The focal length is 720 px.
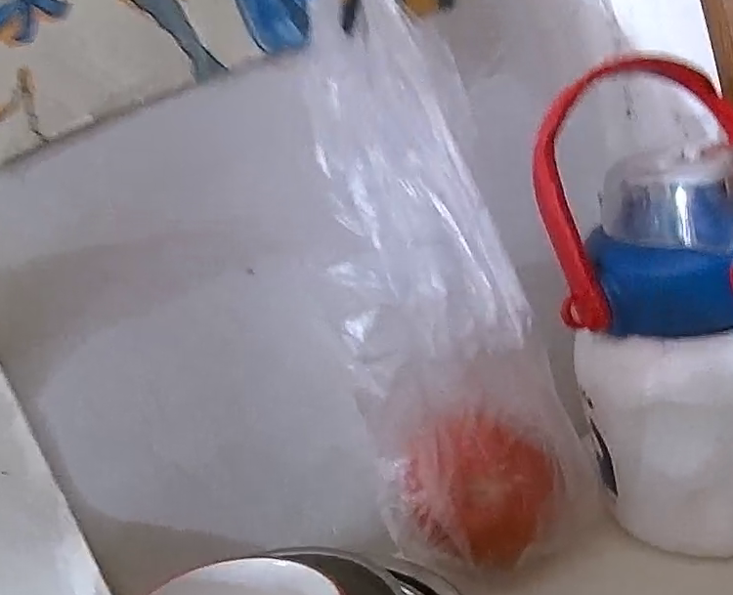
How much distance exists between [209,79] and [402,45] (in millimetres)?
80

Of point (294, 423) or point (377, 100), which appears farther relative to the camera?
point (294, 423)

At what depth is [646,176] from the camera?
0.824 ft

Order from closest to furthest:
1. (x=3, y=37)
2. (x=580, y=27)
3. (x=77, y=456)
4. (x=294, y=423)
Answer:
(x=3, y=37)
(x=77, y=456)
(x=294, y=423)
(x=580, y=27)

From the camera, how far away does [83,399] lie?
0.28 meters

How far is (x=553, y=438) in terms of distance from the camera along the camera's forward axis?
0.26 m

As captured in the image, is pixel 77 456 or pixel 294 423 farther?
pixel 294 423

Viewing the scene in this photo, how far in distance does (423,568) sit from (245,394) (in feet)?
0.35

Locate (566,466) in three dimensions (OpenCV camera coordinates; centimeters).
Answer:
(7.6, 6.4, 26.3)

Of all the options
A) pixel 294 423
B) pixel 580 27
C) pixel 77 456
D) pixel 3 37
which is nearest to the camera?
pixel 3 37

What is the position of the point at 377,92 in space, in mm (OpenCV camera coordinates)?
(3, -76, 260)

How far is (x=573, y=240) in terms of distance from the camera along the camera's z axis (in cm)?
25.5

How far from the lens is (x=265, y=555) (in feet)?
1.04

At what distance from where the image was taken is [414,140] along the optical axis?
249 millimetres

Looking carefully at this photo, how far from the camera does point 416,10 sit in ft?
1.04

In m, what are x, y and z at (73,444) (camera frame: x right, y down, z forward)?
(-0.125, 0.057, 0.285)

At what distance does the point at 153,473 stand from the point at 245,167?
13.6cm

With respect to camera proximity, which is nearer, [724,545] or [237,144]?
[724,545]

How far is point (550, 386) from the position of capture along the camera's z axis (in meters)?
0.25

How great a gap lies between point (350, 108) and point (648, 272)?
122 millimetres

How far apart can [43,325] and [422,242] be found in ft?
0.51

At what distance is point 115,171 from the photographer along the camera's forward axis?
0.28 metres

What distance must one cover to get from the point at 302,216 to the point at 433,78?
0.09 meters
